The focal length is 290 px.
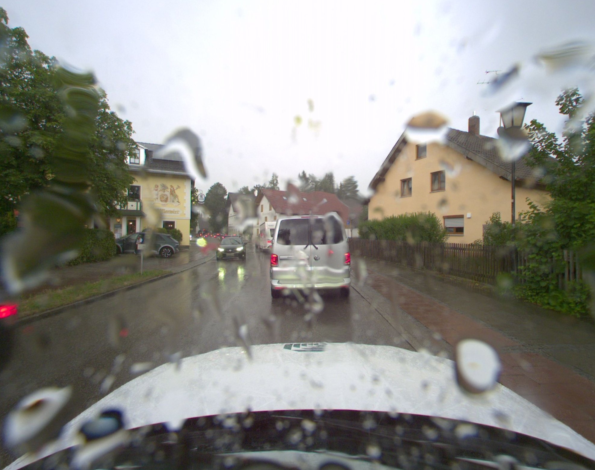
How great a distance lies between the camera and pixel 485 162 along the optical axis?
13.8 metres

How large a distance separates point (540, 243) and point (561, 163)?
1525 millimetres

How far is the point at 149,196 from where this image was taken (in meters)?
25.6

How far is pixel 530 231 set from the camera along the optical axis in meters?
6.10

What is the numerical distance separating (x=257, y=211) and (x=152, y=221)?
30848 mm

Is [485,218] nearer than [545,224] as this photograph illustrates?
No

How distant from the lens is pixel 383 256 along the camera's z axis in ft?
46.9

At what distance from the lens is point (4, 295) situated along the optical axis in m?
2.78

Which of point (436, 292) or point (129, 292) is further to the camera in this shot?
point (129, 292)

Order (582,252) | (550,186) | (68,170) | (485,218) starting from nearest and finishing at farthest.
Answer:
(582,252) < (550,186) < (68,170) < (485,218)

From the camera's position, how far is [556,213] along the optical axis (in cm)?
544

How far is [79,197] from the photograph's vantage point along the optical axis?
12.5 meters

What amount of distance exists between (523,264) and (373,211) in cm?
1685

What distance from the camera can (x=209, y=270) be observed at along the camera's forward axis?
43.4 ft

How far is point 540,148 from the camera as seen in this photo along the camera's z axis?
5.93 meters

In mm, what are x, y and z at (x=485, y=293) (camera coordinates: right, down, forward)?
(4398, 1363, 6728)

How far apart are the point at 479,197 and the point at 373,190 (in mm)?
8678

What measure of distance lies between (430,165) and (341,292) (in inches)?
565

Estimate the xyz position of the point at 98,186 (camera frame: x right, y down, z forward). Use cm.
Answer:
(-819, -195, 1210)

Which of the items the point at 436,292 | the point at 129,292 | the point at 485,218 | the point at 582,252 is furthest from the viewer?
the point at 485,218

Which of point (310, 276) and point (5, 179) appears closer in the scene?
point (310, 276)

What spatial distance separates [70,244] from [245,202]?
2476 inches

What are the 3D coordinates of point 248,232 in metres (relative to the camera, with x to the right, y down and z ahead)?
(-10.29, -0.53, 60.61)
